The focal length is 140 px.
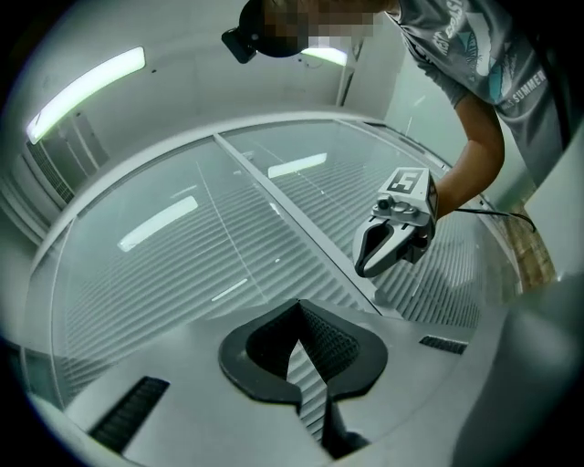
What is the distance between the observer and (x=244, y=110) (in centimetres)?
113.0

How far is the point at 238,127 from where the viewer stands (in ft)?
2.827

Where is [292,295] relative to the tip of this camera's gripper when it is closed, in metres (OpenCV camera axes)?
(-0.008, 0.085, 0.175)

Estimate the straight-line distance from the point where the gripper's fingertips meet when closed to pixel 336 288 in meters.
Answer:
0.222

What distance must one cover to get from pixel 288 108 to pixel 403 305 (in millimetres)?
2031

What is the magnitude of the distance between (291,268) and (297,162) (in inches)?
20.14

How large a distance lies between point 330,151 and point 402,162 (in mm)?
573

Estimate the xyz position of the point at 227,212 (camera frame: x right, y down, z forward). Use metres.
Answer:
(-0.204, -0.066, 0.406)

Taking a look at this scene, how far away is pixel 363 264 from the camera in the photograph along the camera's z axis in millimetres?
168

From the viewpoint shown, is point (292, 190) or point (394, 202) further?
point (292, 190)

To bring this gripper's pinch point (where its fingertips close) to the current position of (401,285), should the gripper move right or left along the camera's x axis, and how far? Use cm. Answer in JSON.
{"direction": "right", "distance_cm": 27.8}

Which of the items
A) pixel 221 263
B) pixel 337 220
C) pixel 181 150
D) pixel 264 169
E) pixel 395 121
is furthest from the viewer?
pixel 395 121

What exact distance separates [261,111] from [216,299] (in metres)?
1.809

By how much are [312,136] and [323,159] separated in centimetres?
35.4

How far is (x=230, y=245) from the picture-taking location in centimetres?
34.2

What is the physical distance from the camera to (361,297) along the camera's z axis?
0.888 feet

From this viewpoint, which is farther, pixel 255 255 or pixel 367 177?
pixel 367 177

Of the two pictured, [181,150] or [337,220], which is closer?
[337,220]

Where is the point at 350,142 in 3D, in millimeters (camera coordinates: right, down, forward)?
(420, -655, 845)

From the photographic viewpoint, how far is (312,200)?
0.468 meters

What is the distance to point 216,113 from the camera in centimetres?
102.9

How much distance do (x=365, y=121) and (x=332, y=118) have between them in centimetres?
73.8

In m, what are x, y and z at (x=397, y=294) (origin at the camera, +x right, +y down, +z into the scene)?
(0.265, 0.155, 0.281)

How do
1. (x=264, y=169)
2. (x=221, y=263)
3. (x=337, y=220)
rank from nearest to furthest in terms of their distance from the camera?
(x=221, y=263) → (x=337, y=220) → (x=264, y=169)

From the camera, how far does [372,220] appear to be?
0.212 meters

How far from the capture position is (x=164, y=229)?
0.351 metres

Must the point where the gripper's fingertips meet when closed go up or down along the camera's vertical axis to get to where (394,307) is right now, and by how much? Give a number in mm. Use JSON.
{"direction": "down", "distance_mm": 127}
